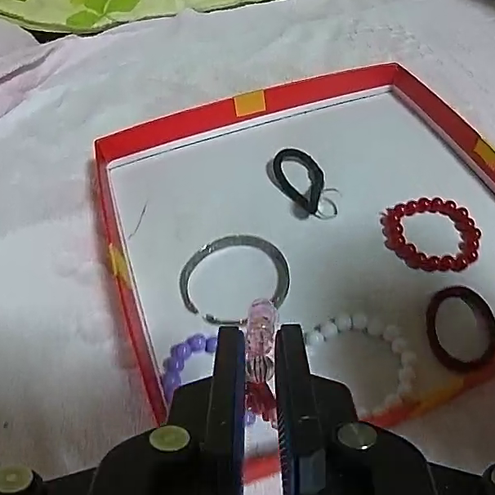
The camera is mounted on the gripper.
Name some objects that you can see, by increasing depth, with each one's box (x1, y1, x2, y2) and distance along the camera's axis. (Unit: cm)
purple beaded bracelet: [161, 333, 256, 425]; 25.4 cm
white beaded bracelet: [305, 312, 417, 417]; 26.9 cm
red beaded bracelet: [380, 198, 482, 272]; 30.6 cm
black hair tie: [270, 148, 324, 216]; 33.3 cm

